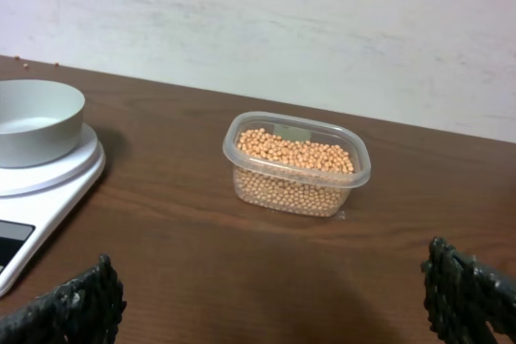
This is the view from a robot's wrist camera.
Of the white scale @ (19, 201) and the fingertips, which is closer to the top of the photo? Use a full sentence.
The white scale @ (19, 201) is closer to the top edge than the fingertips.
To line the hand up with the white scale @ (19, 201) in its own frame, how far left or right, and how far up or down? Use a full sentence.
To line the gripper up with the white scale @ (19, 201) in its own frame, it should move 22.5 cm to the left and 7.1 cm down.
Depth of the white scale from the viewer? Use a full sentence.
The camera is separated from the white scale by 28.1 cm.
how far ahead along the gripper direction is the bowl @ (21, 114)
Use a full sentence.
Measured along the approach axis, the fingertips are short of the bowl @ (21, 114) by 26.7 cm.
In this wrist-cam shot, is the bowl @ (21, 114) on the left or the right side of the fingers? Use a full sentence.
For alignment with the bowl @ (21, 114), the direction of travel is left.
